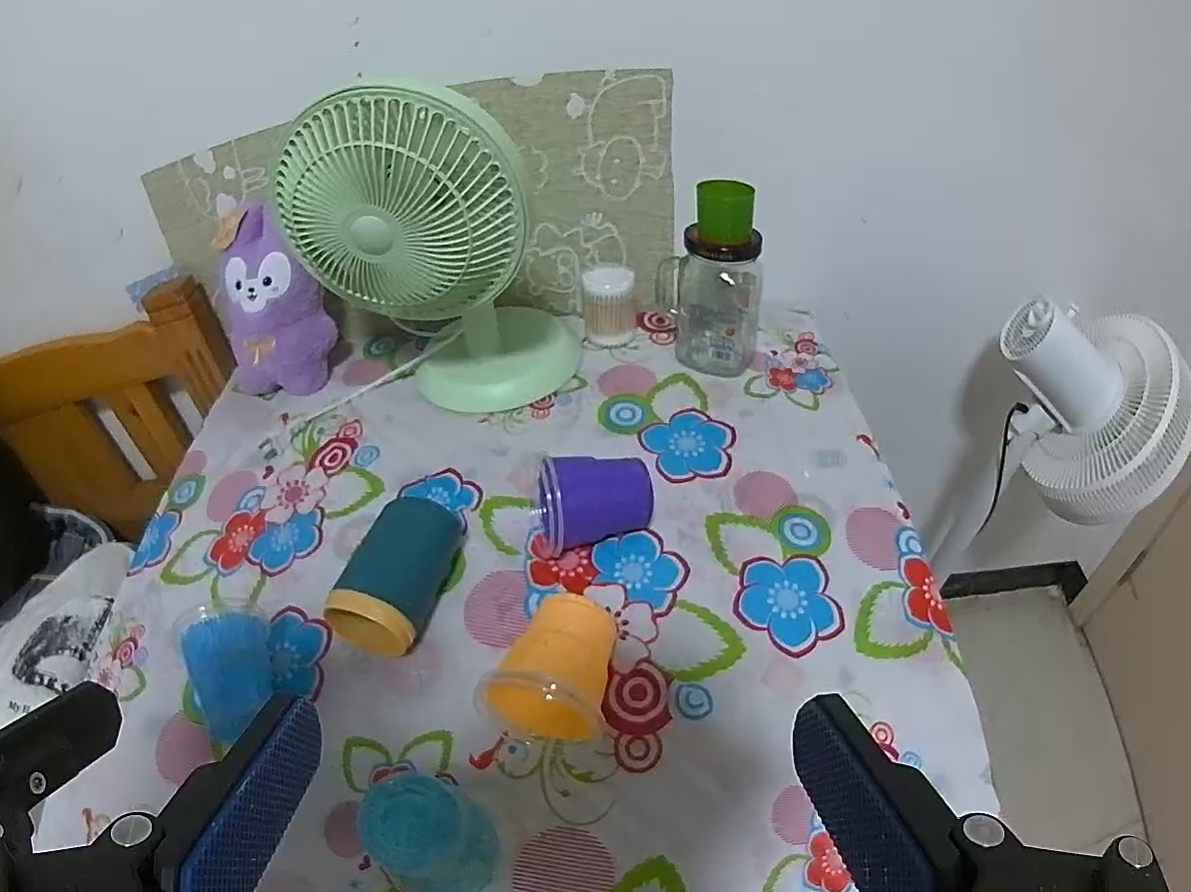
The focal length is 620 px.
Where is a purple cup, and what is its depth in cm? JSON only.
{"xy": [590, 498], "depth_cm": 42.0}
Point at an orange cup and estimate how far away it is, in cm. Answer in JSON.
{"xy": [568, 665], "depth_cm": 33.4}
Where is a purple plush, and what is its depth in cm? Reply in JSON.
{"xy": [280, 331], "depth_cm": 58.7}
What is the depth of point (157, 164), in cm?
50.4
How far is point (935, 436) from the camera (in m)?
0.809
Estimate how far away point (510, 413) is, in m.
0.577
